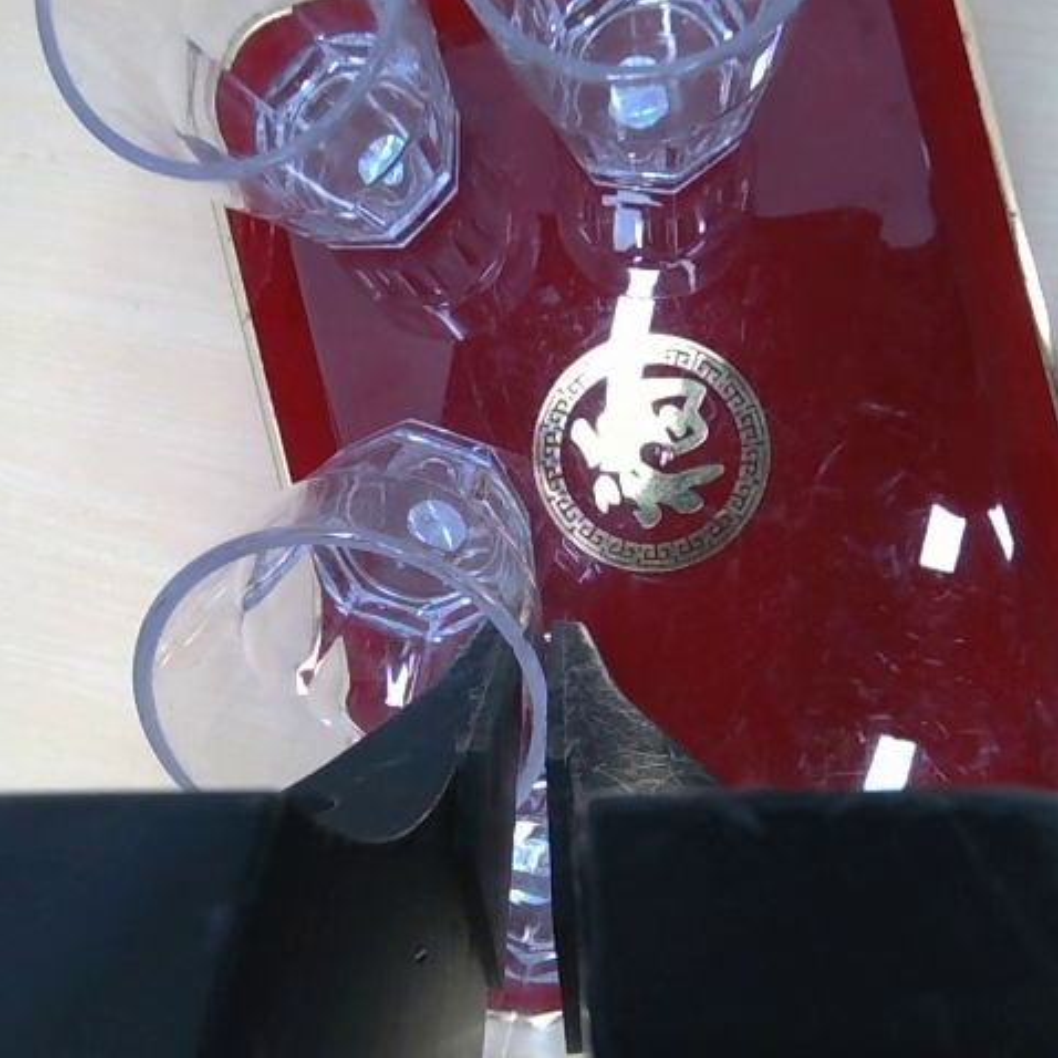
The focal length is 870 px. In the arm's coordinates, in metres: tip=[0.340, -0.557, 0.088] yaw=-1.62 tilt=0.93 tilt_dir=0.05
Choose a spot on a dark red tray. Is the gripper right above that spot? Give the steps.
Dark red tray: at (901, 625)
Where the gripper would land: (579, 616)
Offset right in the image ≈ 0.074 m
Offset up in the image ≈ -0.002 m
Image right, in the arm's axes = (cos(yaw), sin(yaw)) = (cos(-1.62), sin(-1.62)) = (-0.049, -0.999)
Image up, in the arm's axes = (-sin(yaw), cos(yaw)) = (0.999, -0.049)
Move = offset right × image right + offset up × image up = 0.074 × (-0.049, -0.999) + (-0.002) × (0.999, -0.049) = (-0.006, -0.074) m
New position = tip + move = (0.340, -0.557) + (-0.006, -0.074) = (0.334, -0.631) m
Length of the move = √((-0.006)² + (-0.074)²) = 0.074 m
Lined up (within 0.02 m)? 0.074 ≥ 0.02, so no
